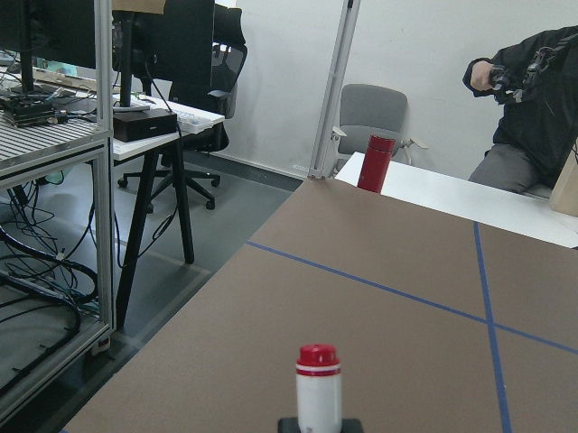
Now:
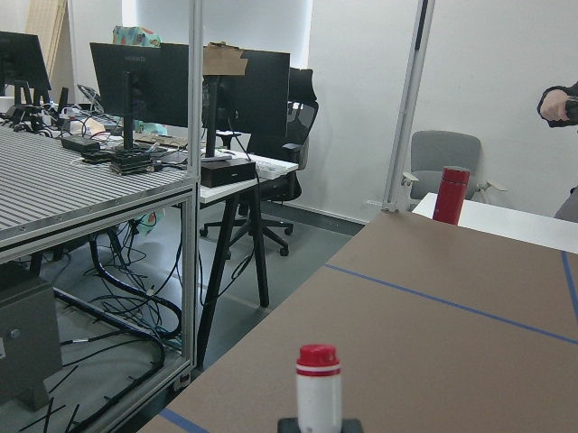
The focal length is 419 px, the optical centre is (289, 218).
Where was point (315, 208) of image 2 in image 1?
[243, 159]
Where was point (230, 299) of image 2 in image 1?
[152, 255]
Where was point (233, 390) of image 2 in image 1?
[141, 401]
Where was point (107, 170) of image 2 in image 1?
[1, 120]
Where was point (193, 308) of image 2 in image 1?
[110, 272]
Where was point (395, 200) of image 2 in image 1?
[321, 166]
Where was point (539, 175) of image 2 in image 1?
[458, 134]
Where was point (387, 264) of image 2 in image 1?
[311, 240]
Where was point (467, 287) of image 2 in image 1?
[387, 264]
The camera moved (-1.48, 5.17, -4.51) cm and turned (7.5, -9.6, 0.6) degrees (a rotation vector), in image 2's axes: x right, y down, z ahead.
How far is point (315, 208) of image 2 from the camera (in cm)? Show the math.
Match in image 1: (243, 159)
Lens distortion: small
With the camera's turn undone = (243, 159) rotated by (-7.5, 9.6, -0.6) degrees = (313, 215)
Shift in y = 215 − 208 = 7 px, too small to triangulate
Depth by eye ≈ 320.6 cm
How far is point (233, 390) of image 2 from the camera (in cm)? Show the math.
Match in image 1: (141, 401)
Lens distortion: small
With the camera's turn undone = (141, 401) rotated by (-7.5, 9.6, -0.6) degrees = (211, 462)
Shift in y = 462 − 390 = 72 px
Pixels from centre = 462 − 218 = 244 px
Depth = (focal length × move down − pixels from centre × move ahead) ÷ shift = (419 × 5.17 − 244 × (-4.51)) ÷ 72 = (2166.23 − (-1100.44)) ÷ 72 = 3266.67 ÷ 72 = 45.4 cm
